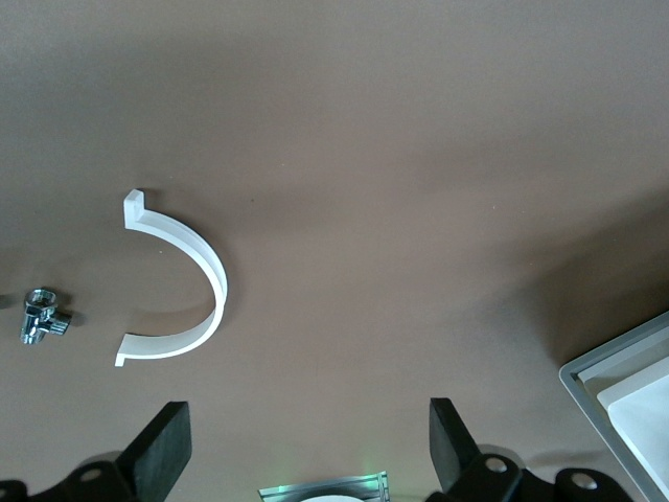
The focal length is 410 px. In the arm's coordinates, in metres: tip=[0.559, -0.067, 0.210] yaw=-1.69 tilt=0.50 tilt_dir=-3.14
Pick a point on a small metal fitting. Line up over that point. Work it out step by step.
Small metal fitting: at (43, 319)
Going straight down, the gripper lands at: (305, 187)
Offset right in the image ≈ -0.256 m
Offset up in the image ≈ -0.113 m
Image right, in the arm's axes = (cos(yaw), sin(yaw)) = (cos(-1.69), sin(-1.69)) = (-0.119, -0.993)
Image up, in the arm's axes = (-sin(yaw), cos(yaw)) = (0.993, -0.119)
Move = offset right * image right + offset up * image up = -0.256 * (-0.119, -0.993) + (-0.113) * (0.993, -0.119) = (-0.082, 0.268) m
Target = tip + move = (0.559, -0.067) + (-0.082, 0.268) = (0.477, 0.201) m
Length of the move = sqrt((-0.082)^2 + 0.268^2) = 0.280 m
Already lined up (within 0.02 m)? 0.280 >= 0.02, so no
